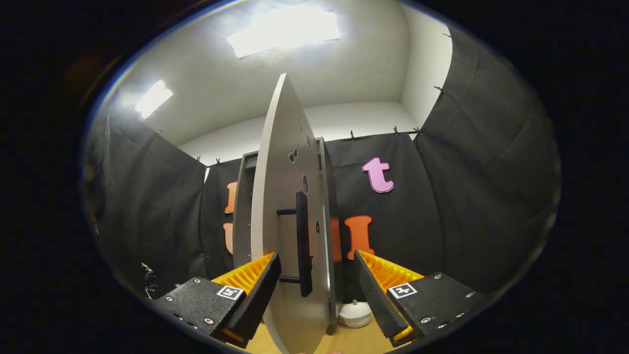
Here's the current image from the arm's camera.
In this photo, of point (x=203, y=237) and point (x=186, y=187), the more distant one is point (x=186, y=187).
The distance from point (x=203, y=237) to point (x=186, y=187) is 34.7 cm.
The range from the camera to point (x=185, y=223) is 59.3 cm.
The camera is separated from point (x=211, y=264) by 51.9 cm.
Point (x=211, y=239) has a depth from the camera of 58.0 cm.
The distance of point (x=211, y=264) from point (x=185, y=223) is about 28.7 cm.
